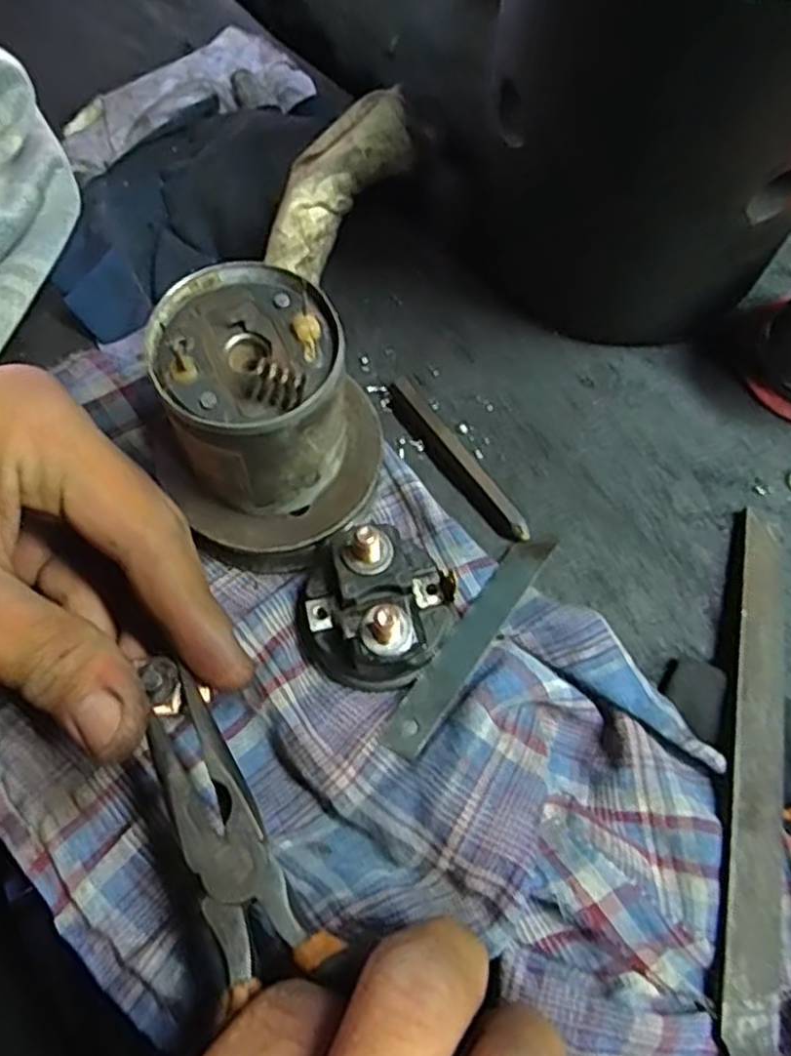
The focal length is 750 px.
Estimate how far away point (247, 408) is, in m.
0.192
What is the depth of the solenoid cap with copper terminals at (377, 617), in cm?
22.3
